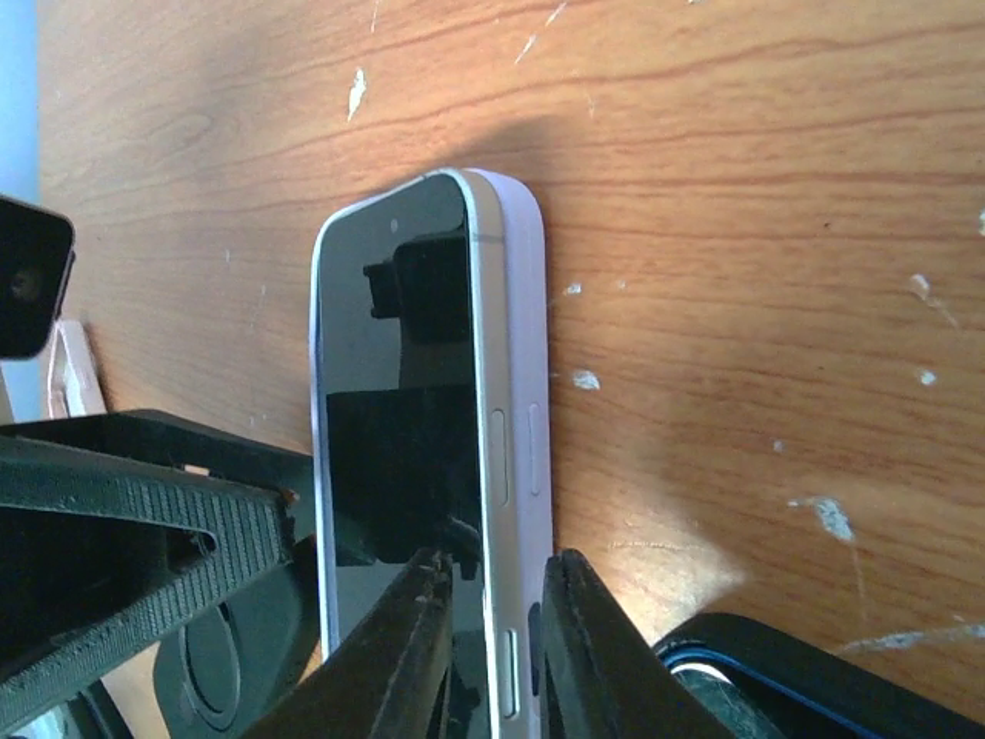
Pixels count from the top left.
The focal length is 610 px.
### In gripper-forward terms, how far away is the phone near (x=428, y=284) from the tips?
Roughly 4.3 centimeters ahead of the tips.

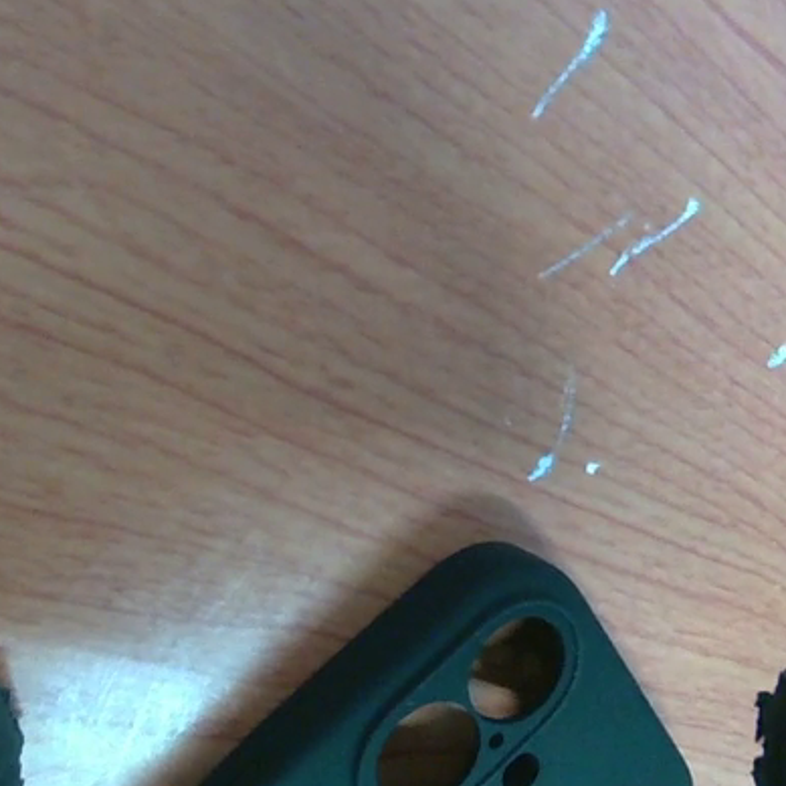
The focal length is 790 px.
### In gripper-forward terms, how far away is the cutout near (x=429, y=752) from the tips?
Roughly 1.4 centimeters ahead of the tips.

